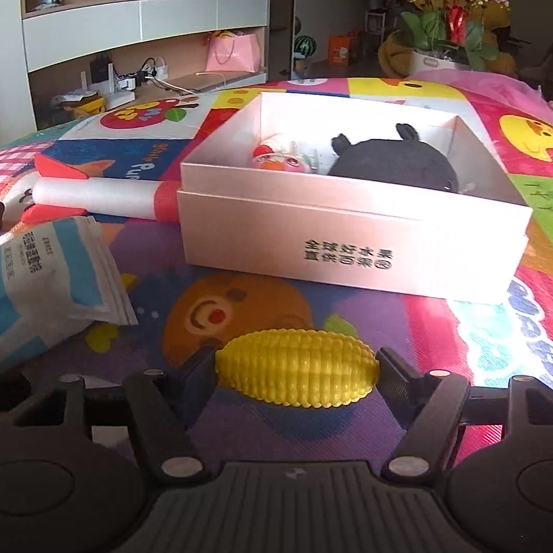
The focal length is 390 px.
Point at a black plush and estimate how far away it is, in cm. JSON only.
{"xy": [393, 162], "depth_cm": 22.3}
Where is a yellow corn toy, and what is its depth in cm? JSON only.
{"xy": [298, 373], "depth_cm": 11.1}
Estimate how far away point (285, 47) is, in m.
2.52
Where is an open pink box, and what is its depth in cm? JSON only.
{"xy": [341, 245], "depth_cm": 20.8}
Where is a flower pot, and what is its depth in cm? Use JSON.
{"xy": [444, 28], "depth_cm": 104.3}
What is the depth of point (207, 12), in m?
1.66
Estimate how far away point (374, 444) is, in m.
0.15
